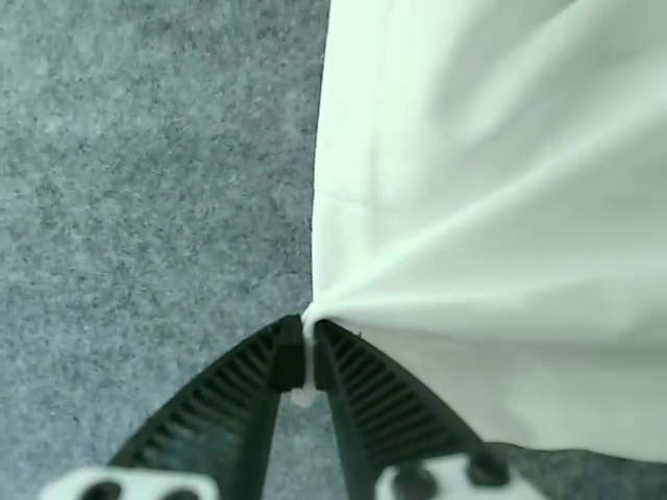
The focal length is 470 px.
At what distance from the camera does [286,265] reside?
0.491 feet

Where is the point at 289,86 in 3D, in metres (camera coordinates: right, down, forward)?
(-0.013, -0.049, 0.141)

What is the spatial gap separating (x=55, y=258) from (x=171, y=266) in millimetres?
44

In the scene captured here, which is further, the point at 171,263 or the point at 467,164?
the point at 171,263

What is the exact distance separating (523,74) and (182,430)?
4.44 inches

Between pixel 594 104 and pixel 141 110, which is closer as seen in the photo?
pixel 594 104

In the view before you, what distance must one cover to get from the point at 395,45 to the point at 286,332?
0.264ft

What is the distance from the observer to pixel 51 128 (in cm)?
15.9

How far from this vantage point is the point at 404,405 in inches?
3.68

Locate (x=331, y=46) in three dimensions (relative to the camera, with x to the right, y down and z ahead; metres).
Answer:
(0.000, -0.058, 0.133)

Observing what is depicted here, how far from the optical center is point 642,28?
0.114 meters

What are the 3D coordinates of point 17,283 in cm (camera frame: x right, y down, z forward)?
(-11.4, 1.2, 17.1)

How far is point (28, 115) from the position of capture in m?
0.160

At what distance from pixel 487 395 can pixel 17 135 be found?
17.5 centimetres

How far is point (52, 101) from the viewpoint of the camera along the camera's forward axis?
0.158 meters

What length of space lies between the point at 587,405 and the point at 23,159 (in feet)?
0.636

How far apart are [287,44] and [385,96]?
0.118 ft

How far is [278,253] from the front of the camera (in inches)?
5.89

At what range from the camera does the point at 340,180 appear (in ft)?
0.439

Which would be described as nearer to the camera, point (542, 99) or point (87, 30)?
point (542, 99)

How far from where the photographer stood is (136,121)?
0.501 feet
